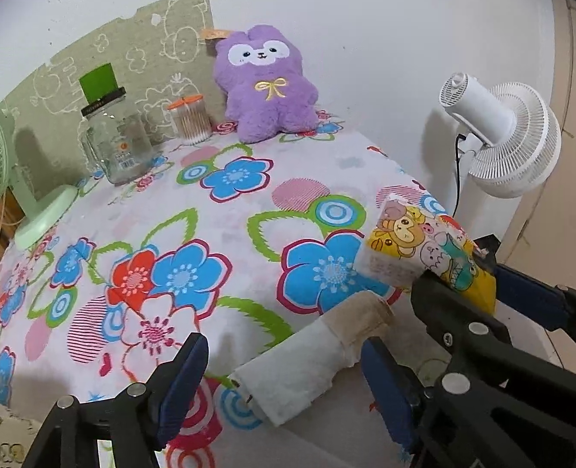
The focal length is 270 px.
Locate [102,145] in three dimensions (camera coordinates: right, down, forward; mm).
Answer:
(-262, -137, 298)

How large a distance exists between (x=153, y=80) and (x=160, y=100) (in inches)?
1.68

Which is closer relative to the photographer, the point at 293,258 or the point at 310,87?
the point at 293,258

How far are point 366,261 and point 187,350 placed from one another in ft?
0.277

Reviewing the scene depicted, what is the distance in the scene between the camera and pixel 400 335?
0.137 m

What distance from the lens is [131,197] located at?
307mm

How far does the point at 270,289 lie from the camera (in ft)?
0.568

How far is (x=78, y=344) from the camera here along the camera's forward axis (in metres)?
0.152

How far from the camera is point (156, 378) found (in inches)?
2.86

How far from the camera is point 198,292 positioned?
0.178 metres

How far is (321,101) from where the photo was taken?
489 millimetres

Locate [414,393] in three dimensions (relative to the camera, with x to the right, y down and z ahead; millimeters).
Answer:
(38, 46, 62)

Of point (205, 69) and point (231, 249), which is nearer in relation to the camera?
point (231, 249)

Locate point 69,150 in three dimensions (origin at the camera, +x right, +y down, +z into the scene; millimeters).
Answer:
(-445, -193, 390)

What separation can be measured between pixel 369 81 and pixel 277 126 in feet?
0.913

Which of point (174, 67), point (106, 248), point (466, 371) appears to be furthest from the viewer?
point (174, 67)

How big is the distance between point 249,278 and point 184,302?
0.051m

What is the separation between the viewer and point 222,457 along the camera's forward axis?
0.315ft

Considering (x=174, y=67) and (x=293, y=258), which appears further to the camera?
(x=174, y=67)

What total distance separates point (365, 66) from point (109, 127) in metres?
0.477

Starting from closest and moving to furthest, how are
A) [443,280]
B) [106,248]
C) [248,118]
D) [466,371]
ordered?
[466,371] → [443,280] → [106,248] → [248,118]

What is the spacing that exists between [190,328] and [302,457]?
0.107 meters

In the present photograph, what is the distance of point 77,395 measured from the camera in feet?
0.392
